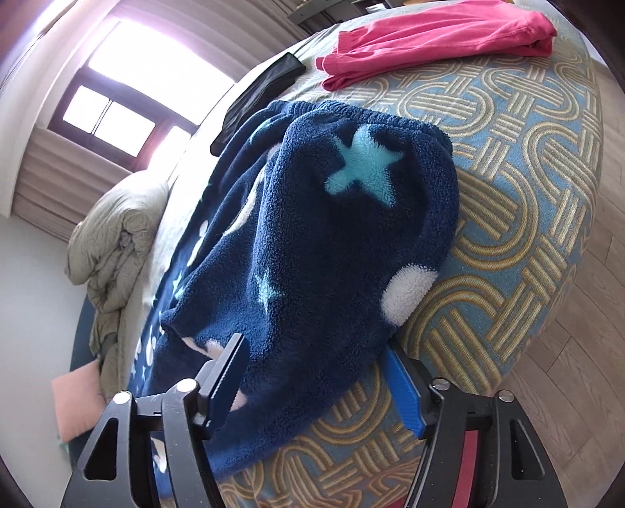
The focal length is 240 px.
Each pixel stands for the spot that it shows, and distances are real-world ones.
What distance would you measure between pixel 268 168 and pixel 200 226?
0.237 m

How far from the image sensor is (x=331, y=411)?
0.398ft

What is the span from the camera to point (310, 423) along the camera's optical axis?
12.0 cm

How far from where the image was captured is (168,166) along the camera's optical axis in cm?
189.0

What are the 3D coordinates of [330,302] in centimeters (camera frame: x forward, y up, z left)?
(11.8, -1.4, -0.8)

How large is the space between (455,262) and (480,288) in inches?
0.72

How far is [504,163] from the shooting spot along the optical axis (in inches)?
3.67

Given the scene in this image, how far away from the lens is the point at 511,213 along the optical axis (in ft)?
0.287

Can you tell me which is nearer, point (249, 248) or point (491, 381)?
point (491, 381)

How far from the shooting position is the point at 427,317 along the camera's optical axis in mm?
105

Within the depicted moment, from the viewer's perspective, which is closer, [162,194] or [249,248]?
[249,248]

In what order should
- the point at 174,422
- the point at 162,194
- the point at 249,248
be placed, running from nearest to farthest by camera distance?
the point at 174,422 → the point at 249,248 → the point at 162,194

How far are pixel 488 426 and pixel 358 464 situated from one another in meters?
0.078

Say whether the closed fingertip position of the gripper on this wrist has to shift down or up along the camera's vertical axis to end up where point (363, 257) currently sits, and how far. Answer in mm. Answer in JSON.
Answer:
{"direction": "up", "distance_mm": 44}

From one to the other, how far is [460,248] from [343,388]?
9.2 cm

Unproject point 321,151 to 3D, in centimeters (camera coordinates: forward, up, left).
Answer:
(11.6, 6.5, -0.4)

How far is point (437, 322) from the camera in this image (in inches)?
3.98

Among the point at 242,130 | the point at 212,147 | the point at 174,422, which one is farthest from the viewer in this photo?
the point at 212,147

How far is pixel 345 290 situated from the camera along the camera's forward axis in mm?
117

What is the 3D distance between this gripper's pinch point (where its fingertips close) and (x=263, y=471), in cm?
11.7

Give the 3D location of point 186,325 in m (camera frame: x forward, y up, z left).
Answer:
(0.178, -0.043, 0.107)

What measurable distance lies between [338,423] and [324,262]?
0.296 ft

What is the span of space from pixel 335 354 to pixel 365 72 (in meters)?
0.281

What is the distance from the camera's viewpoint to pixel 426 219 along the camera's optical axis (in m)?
0.098

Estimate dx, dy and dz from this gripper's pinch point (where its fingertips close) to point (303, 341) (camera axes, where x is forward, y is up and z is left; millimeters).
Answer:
(-10, 2, 7)

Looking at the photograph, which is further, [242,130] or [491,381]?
[242,130]

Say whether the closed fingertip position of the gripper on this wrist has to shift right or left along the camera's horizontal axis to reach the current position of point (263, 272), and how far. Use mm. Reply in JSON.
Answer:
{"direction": "left", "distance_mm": 28}
